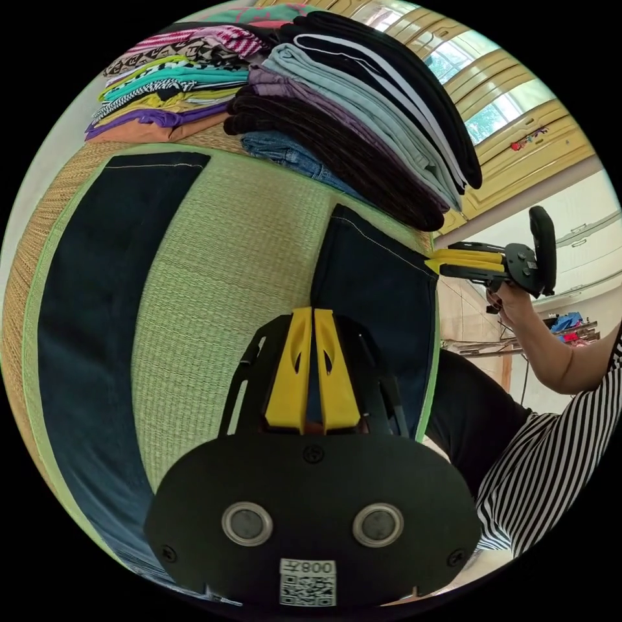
**Question:** Find out if point column 198, row 456 is farther than 8 cm from the camera
**Answer:** No.

**Question:** More than 10 cm between the camera and point column 203, row 318?
**Answer:** Yes.

**Question:** In this photo, does point column 267, row 286 lie less than 10 cm from the point the shot was taken from?
**Answer:** No.

**Question:** Quick sanity check: point column 324, row 256 more than 9 cm out from the camera?
**Answer:** Yes.

